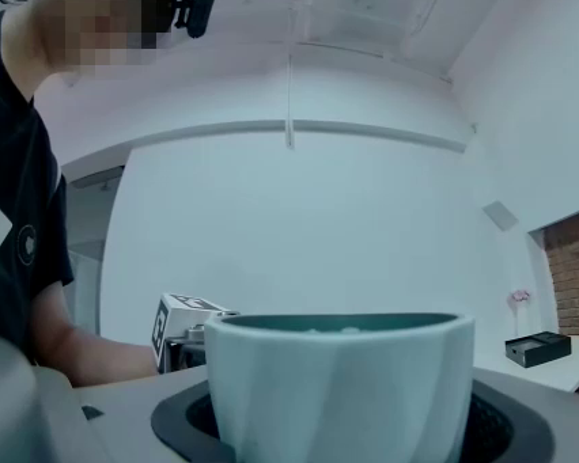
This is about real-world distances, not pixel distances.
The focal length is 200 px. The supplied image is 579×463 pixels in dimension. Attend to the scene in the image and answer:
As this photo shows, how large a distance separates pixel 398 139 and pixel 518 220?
3.029 ft

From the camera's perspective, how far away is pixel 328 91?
1196mm

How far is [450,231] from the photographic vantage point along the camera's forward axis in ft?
2.950

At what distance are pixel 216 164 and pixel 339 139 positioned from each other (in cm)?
67.4

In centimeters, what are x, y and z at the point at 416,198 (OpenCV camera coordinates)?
(67.8, -19.5, 97.3)

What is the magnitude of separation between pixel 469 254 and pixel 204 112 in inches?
68.60

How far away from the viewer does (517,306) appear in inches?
26.10

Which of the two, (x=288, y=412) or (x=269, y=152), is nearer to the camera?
(x=288, y=412)

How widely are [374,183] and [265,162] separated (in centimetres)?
57.4

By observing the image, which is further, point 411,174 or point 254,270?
point 411,174

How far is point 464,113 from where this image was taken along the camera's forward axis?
45.92 inches

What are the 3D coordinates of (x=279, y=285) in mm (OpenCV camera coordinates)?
(-47, 226, 854)

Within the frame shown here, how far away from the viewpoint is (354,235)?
91.5 cm

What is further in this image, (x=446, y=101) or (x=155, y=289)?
(x=446, y=101)

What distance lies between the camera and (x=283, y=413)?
0.049 m

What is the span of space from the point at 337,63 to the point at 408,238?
4.646 feet

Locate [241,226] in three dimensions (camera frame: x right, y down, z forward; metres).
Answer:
(-0.217, -0.025, 0.953)

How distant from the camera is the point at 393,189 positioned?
99.6 cm

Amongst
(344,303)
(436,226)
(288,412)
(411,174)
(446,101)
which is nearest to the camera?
(288,412)

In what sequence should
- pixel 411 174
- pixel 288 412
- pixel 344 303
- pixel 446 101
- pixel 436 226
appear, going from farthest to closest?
pixel 446 101
pixel 411 174
pixel 436 226
pixel 344 303
pixel 288 412

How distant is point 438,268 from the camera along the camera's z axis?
837mm

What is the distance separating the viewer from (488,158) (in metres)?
0.900

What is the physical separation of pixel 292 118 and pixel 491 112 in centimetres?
140.1
